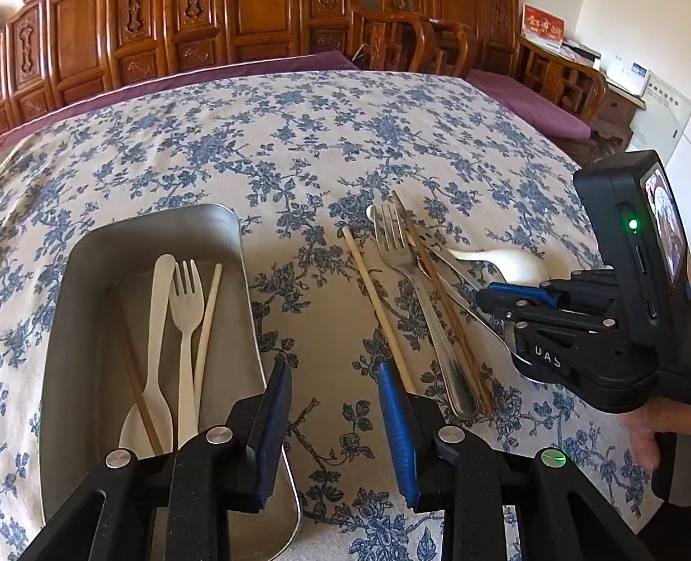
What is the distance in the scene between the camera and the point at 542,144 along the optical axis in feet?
1.58

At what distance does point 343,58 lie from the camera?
1.01 m

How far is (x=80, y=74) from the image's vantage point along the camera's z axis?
800 mm

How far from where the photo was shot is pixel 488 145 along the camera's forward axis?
43.5 centimetres

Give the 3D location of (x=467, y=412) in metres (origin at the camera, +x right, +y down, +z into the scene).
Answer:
(0.075, 0.081, 0.191)

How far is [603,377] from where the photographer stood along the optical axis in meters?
0.11

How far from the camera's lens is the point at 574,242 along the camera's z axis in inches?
12.29

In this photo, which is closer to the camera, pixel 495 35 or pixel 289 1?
pixel 289 1

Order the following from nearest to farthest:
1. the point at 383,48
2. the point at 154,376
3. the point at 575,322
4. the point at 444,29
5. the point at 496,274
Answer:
the point at 575,322
the point at 154,376
the point at 496,274
the point at 444,29
the point at 383,48

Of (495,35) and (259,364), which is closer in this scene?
(259,364)

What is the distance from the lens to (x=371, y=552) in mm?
135

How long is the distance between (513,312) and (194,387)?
198 millimetres

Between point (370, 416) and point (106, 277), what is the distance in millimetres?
207

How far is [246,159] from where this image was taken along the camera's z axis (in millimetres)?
345

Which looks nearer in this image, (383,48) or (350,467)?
(350,467)

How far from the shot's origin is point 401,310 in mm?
237

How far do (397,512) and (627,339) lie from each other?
14.4 cm

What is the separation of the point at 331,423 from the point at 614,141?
6.147ft

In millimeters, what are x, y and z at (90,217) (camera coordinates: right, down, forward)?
(-259, -66, 275)

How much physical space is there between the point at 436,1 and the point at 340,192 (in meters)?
1.33

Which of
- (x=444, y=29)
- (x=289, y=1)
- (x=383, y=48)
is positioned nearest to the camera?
(x=444, y=29)

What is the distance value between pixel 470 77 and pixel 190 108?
1023 mm

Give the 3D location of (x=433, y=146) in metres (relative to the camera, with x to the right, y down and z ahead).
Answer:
(0.112, -0.171, 0.405)
